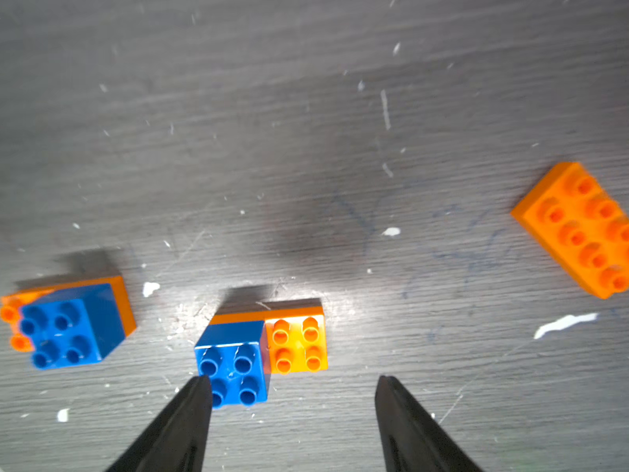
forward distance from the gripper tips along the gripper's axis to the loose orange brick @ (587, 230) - 4.9 cm
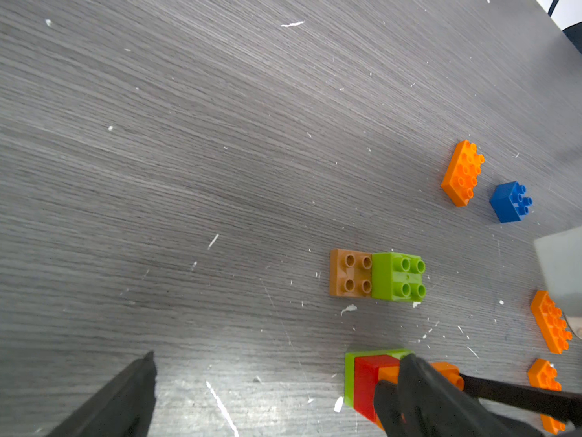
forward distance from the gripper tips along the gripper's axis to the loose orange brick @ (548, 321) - 16.8 cm
